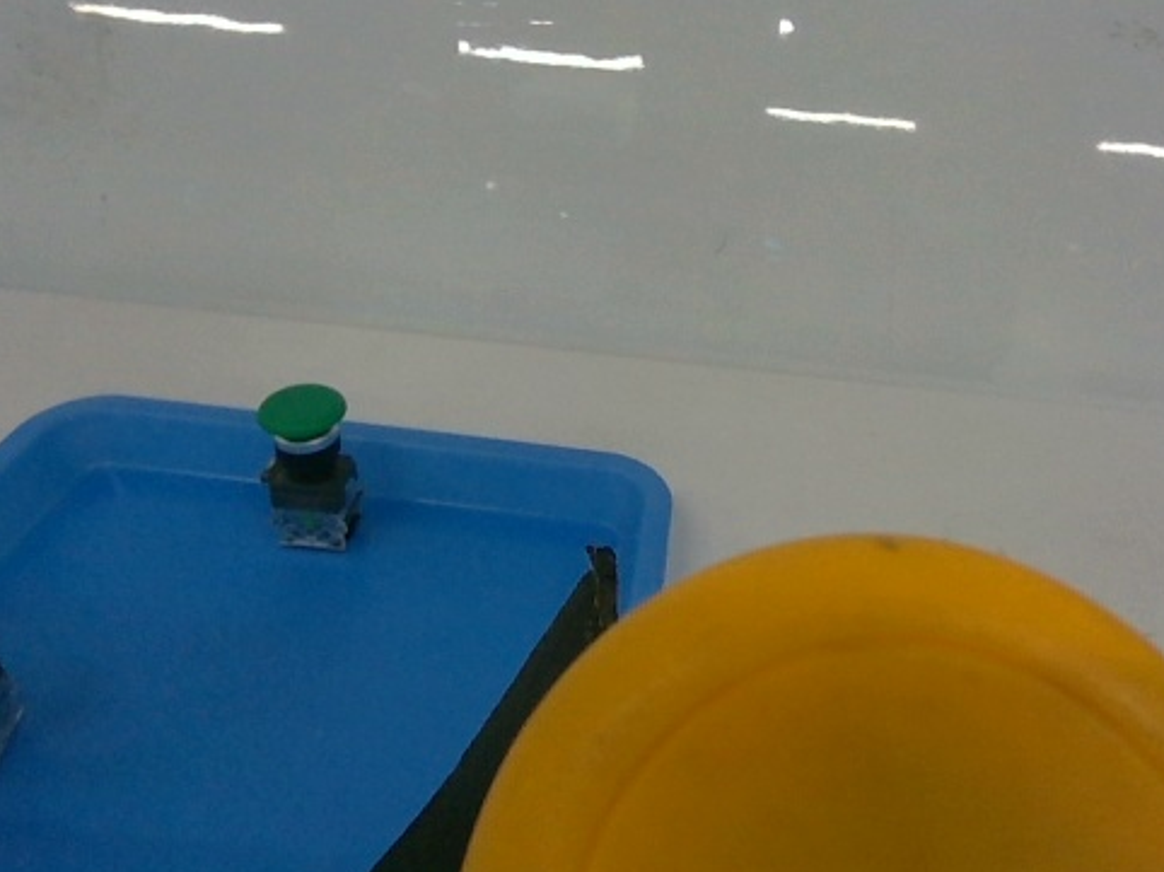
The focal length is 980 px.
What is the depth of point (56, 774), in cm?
35.9
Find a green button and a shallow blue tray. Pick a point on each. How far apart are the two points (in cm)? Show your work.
Green button: at (303, 411), depth ≈ 43.3 cm
Shallow blue tray: at (249, 706), depth ≈ 39.2 cm
Difference in the image plane ≈ 11.8 cm
Depth difference = 43.3 − 39.2 = 4.1 cm
Distance = √(difference in the image plane² + depth difference²) = √(11.8² + 4.1²) = 12.5 cm
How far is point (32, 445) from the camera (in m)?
0.47
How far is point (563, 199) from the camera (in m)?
0.64
